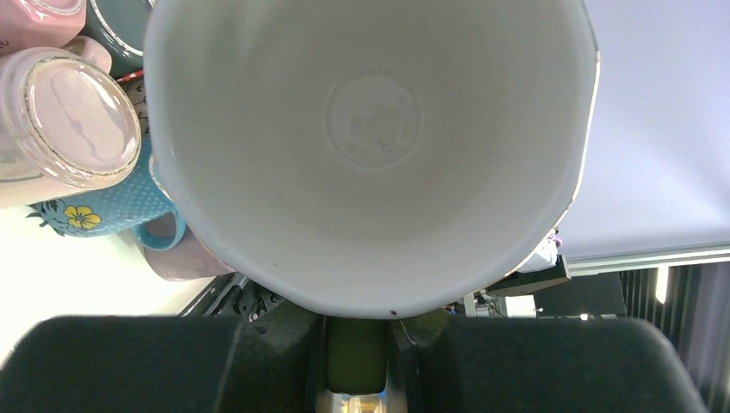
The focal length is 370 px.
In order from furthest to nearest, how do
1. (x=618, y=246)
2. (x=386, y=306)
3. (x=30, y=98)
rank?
(x=618, y=246) → (x=30, y=98) → (x=386, y=306)

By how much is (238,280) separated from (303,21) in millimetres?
505

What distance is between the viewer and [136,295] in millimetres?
368

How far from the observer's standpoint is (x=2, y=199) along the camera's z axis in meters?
0.229

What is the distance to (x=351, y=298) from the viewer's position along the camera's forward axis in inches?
3.02

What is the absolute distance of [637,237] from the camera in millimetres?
806

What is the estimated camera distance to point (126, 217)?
0.298 m

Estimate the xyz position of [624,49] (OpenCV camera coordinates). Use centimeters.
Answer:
(47.0, -29.4, 66.8)

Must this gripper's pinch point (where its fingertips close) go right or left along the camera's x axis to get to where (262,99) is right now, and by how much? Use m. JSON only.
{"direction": "left", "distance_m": 0.025}

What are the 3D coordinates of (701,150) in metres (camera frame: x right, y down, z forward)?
(0.656, -0.119, 0.718)

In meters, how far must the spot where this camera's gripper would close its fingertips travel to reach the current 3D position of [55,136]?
0.191

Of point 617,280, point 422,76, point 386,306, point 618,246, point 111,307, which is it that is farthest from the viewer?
point 617,280

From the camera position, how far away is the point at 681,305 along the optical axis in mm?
2804

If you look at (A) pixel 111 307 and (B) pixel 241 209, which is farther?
(A) pixel 111 307

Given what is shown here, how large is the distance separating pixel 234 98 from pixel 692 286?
3.759 metres

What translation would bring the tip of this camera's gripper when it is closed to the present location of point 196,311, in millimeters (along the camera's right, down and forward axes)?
(-205, 105, 299)

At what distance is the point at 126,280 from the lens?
36.0 cm

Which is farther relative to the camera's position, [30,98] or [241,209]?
[30,98]

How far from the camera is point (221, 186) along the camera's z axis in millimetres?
83

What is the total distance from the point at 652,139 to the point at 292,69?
86.0cm

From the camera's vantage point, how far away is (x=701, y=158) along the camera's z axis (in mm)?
725

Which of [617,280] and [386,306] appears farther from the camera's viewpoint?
[617,280]

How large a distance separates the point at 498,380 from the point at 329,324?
0.063 m

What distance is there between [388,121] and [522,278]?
0.449 meters

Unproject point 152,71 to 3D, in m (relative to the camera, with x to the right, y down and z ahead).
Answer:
(-0.042, -0.027, 0.071)

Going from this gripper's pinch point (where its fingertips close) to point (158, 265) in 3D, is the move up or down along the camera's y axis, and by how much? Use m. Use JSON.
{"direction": "down", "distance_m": 0.039}
